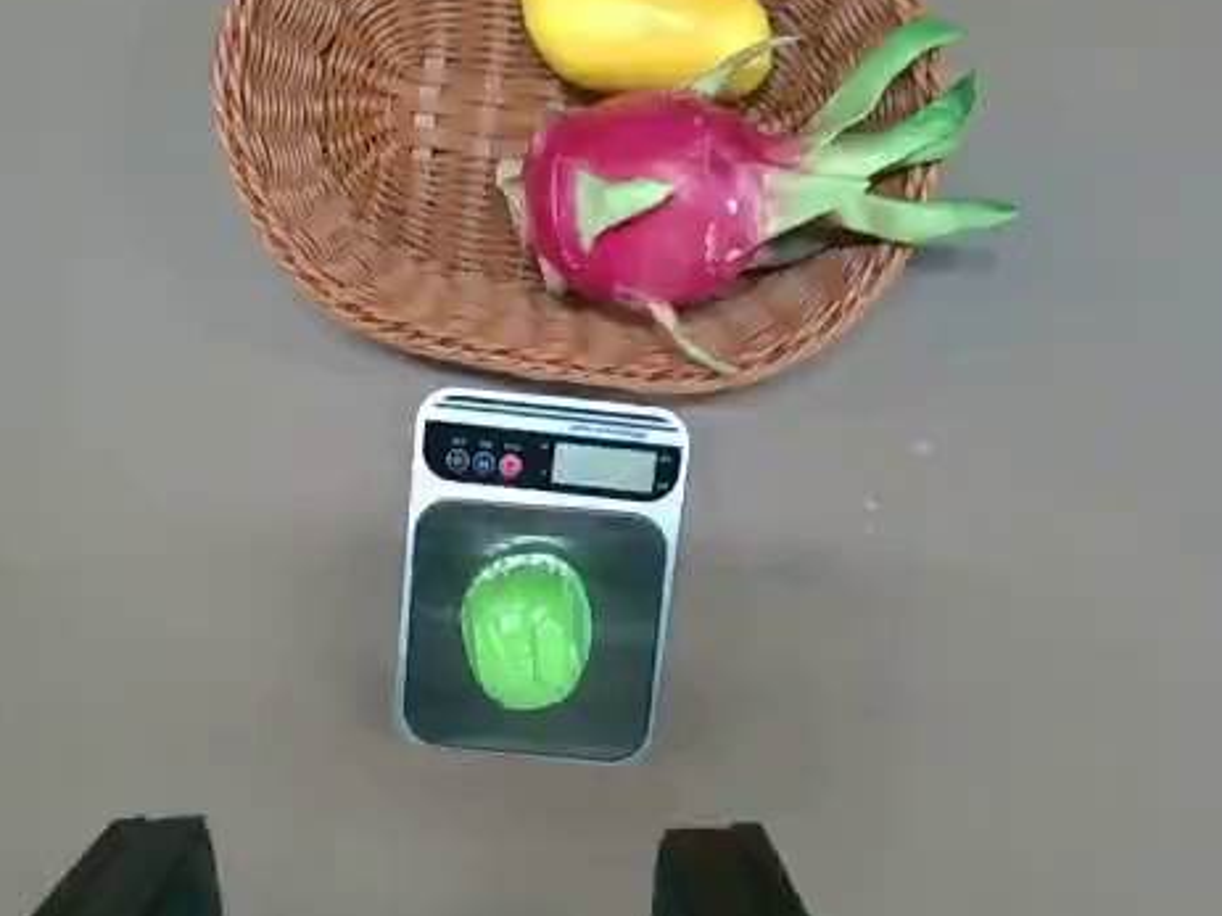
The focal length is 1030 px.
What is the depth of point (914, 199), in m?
0.47
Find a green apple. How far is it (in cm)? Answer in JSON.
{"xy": [529, 626], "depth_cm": 49.3}
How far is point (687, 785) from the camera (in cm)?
60.3
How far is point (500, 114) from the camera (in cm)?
53.1
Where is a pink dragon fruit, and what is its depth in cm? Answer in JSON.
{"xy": [676, 196], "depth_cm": 42.8}
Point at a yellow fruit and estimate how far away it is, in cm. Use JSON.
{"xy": [642, 17], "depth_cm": 46.8}
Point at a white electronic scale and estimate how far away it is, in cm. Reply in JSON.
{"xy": [626, 632], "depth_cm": 56.5}
